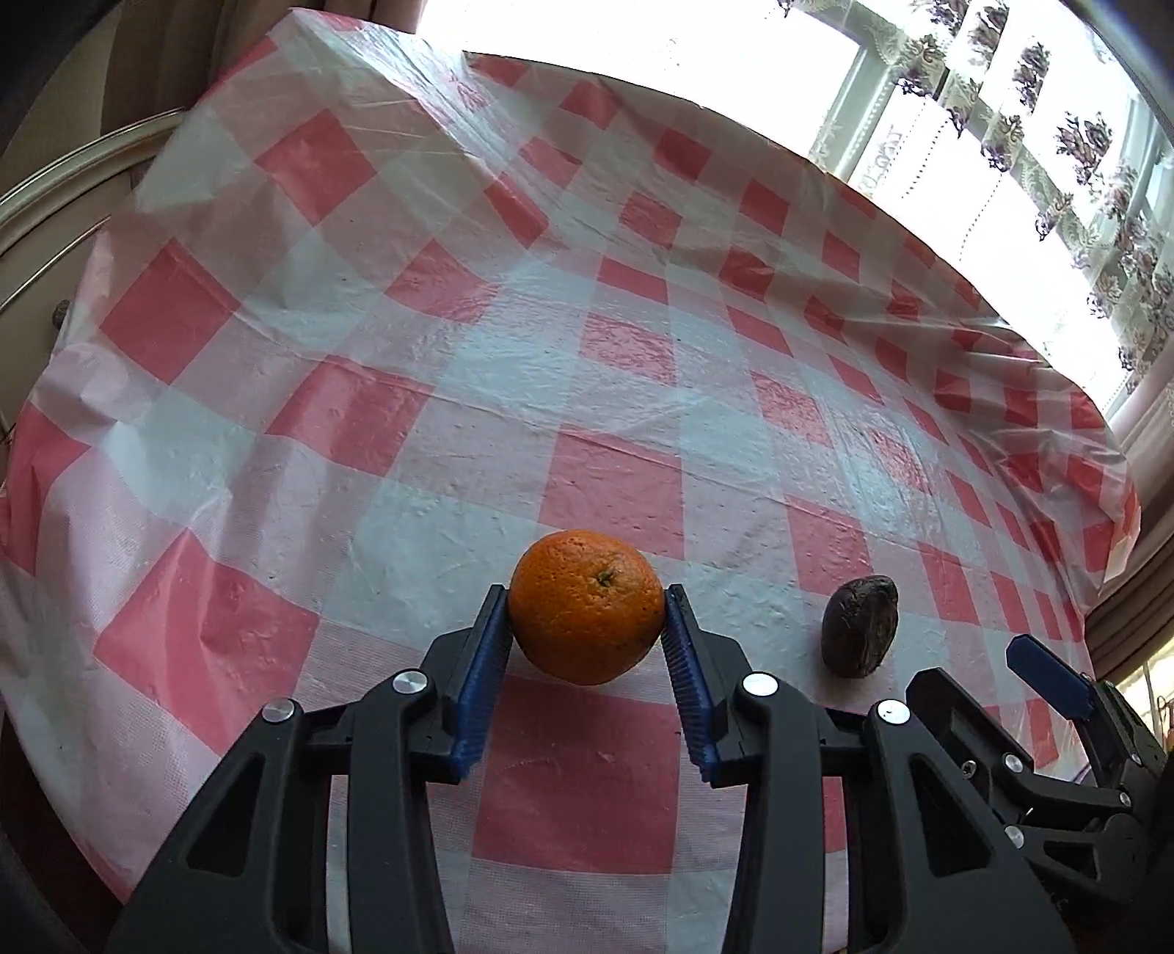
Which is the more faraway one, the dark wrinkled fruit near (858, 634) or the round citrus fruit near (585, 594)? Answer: The dark wrinkled fruit, it's more distant.
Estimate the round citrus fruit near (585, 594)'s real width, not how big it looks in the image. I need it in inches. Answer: Close to 1.5 inches.
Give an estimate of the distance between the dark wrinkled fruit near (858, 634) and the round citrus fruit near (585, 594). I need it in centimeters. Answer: About 10.9 centimeters apart.
